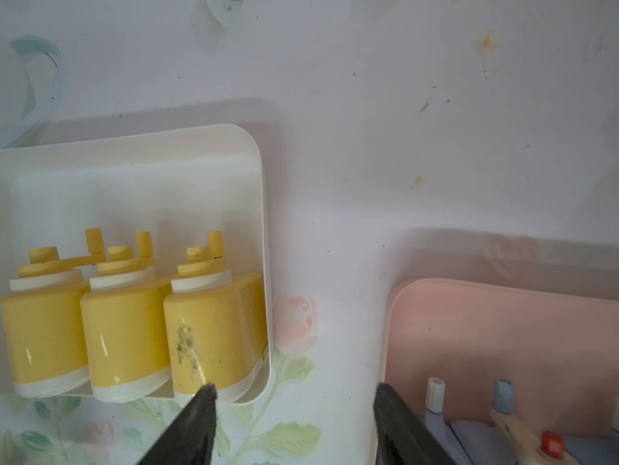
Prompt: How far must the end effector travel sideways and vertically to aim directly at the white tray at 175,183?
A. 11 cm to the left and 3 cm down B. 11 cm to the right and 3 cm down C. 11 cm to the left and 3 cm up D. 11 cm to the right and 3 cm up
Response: C

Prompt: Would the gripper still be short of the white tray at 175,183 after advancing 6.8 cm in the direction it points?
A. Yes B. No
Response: A

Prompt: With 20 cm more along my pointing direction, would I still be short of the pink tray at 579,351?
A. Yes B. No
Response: B

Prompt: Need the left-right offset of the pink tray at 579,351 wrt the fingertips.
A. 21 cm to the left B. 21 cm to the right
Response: B

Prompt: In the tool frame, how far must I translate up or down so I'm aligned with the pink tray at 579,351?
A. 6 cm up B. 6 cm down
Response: B

